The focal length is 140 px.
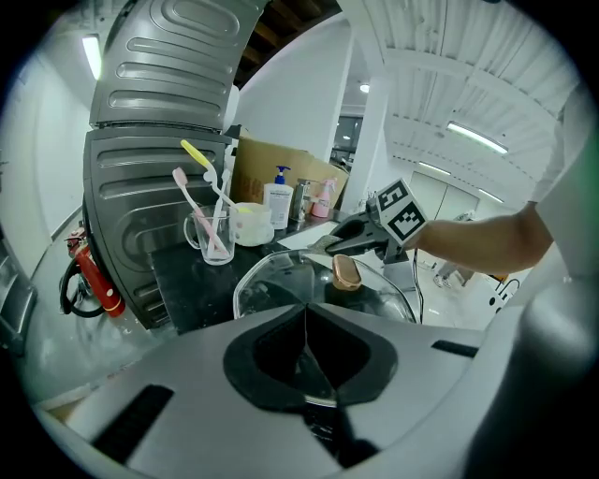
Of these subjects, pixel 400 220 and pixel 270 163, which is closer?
pixel 400 220

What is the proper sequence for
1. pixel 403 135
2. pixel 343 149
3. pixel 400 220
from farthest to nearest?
pixel 343 149, pixel 403 135, pixel 400 220

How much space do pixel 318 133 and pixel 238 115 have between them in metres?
1.25

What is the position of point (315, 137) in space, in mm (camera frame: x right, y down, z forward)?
(123, -835, 1042)

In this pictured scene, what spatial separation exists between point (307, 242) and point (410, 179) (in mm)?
5871

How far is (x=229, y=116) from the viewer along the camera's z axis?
1.450 ft

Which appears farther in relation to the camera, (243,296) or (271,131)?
(271,131)

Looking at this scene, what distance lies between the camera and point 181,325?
5.08 inches

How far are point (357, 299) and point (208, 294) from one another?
0.25m

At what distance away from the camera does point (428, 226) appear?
0.701 feet

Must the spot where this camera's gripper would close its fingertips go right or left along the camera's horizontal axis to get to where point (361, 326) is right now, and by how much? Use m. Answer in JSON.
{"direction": "right", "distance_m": 0.026}

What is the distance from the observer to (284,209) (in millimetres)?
449

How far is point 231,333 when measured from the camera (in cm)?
6.2

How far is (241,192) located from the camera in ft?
2.56

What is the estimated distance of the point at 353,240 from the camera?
26.1cm

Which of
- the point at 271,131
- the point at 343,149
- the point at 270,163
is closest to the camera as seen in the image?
the point at 270,163

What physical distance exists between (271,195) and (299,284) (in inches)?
10.95

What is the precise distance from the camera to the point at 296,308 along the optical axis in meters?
0.10

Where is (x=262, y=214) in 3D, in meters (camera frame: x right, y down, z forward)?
(-0.088, -0.051, 0.312)

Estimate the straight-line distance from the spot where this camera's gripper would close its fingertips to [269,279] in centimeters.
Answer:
15.0

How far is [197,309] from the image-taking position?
0.16 m

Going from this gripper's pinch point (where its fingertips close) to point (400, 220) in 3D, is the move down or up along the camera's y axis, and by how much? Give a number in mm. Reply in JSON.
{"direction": "up", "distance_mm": 80}

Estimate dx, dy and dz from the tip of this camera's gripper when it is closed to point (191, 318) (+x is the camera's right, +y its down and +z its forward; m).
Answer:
(-0.152, 0.053, 0.032)

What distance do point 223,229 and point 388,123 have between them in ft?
14.19

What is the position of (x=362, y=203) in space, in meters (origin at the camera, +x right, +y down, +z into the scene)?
(0.700, -0.385, 1.515)

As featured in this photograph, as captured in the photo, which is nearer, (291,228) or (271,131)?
(291,228)

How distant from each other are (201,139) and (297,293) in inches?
23.46
